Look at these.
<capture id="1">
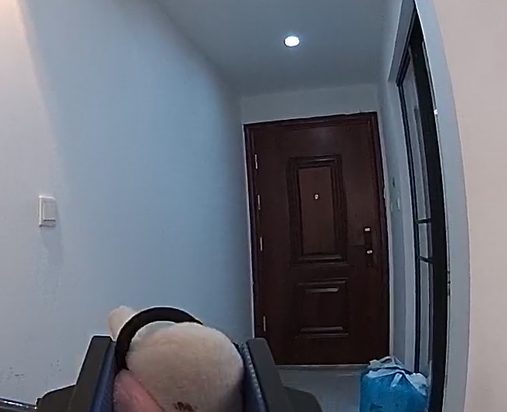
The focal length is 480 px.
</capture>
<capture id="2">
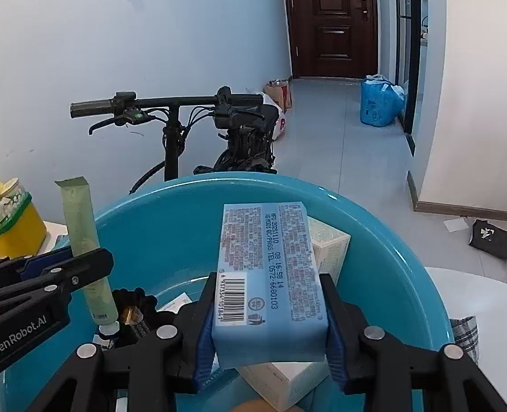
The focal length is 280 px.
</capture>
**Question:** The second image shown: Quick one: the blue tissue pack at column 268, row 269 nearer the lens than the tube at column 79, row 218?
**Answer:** yes

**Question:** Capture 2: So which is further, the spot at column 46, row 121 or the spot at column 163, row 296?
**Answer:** spot at column 46, row 121

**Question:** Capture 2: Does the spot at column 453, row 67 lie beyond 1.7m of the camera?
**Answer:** no

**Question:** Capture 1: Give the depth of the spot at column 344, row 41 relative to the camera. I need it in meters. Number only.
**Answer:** 3.10

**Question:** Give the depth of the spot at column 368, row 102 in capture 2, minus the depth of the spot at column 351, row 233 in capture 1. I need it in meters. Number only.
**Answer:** -1.91

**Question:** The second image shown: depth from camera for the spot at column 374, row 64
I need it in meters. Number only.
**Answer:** 3.07

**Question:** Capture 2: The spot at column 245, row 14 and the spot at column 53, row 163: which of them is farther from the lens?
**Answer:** spot at column 245, row 14

